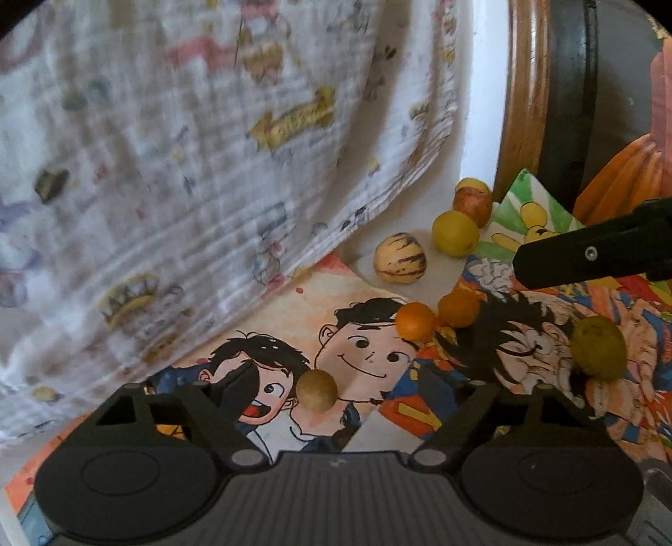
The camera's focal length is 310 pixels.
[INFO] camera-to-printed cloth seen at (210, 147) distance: 14 centimeters
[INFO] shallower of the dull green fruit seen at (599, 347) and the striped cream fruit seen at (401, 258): the dull green fruit
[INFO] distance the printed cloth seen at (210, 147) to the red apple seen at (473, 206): 39 centimeters
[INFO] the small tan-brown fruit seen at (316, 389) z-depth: 19 centimeters
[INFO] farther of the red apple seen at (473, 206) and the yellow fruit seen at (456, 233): the red apple
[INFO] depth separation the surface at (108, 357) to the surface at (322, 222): 12 centimeters
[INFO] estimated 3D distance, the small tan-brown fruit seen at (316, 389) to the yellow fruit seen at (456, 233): 25 centimeters
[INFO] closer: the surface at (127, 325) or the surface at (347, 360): the surface at (127, 325)
